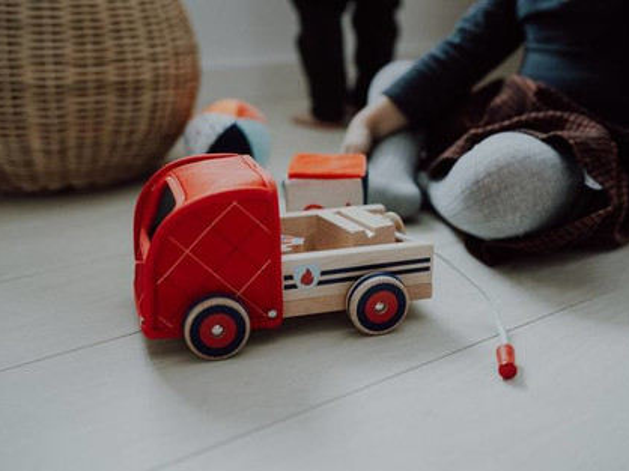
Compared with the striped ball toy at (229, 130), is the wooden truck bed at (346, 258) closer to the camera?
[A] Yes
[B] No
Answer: A
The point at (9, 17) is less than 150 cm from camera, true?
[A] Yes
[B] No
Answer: A
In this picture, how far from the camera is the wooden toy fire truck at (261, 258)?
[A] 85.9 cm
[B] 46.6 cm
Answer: A
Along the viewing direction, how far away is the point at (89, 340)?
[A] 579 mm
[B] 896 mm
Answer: B
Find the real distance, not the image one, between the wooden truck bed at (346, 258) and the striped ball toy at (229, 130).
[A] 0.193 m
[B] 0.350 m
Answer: B
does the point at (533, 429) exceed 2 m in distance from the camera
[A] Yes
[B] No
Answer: B
